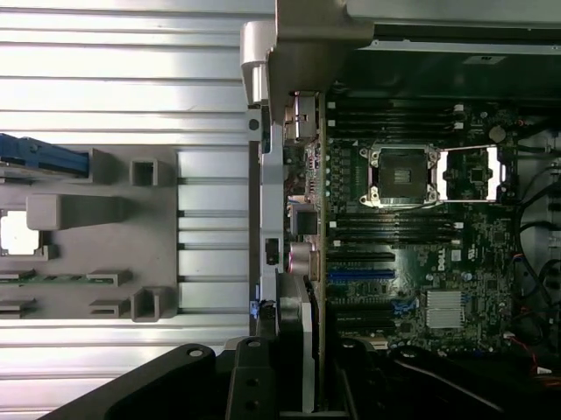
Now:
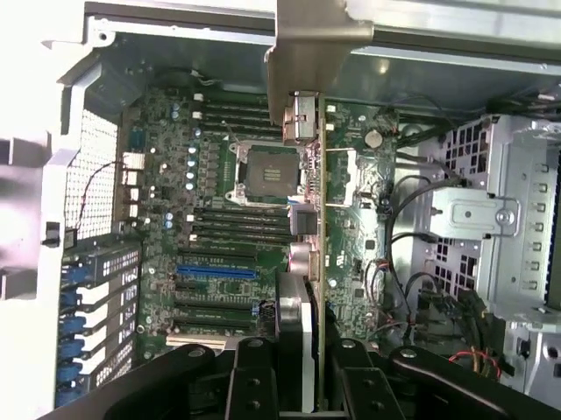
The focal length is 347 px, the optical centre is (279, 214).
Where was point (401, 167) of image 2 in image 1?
[520, 159]
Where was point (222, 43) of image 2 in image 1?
[416, 53]
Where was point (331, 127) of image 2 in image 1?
[461, 125]
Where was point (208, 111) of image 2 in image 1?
[338, 118]
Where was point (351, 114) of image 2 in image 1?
[473, 111]
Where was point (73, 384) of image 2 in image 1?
hidden
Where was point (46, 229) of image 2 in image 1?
[266, 247]
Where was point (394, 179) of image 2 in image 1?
[517, 171]
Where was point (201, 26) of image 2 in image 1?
[401, 39]
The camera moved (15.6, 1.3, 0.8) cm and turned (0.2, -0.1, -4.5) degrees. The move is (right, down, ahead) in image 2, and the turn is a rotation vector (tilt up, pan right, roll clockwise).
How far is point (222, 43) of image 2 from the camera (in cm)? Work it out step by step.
In image 1: (416, 53)
Lens distortion: small
Corrected for the turn = (416, 53) rotated by (-0.2, 0.1, 4.5) degrees = (429, 66)
Shift in x = 429 - 222 = 207 px
Pixels from centre = 429 - 279 = 150 px
Depth = (focal length * move right - pixels from centre * move ahead) / shift = (347 * 15.6 - 150 * 0.8) / 207 = (5413.2 - 120) / 207 = 5293.2 / 207 = 25.6 cm
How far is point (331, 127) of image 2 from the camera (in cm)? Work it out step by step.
In image 1: (461, 125)
Lens distortion: small
Corrected for the turn = (461, 125) rotated by (-0.2, 0.1, 4.5) degrees = (468, 141)
Shift in x = 468 - 331 = 137 px
Pixels from centre = 468 - 279 = 189 px
Depth = (focal length * move right - pixels from centre * move ahead) / shift = (347 * 15.6 - 189 * 0.8) / 137 = (5413.2 - 151.2) / 137 = 5262 / 137 = 38.4 cm
